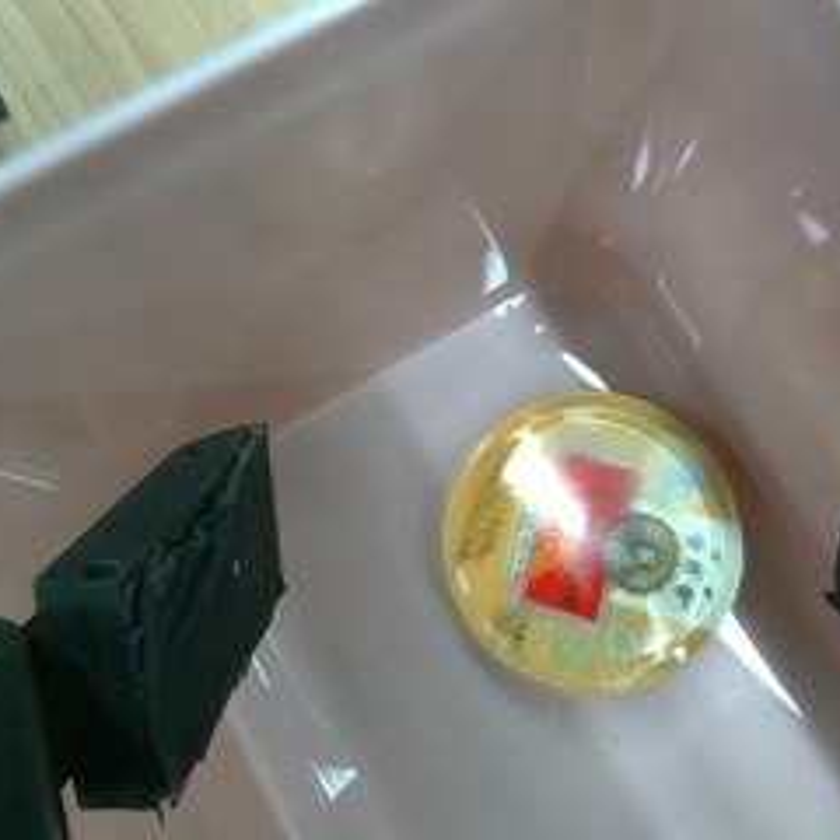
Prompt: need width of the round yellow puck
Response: 0.072 m

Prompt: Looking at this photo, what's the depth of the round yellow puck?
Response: 0.185 m

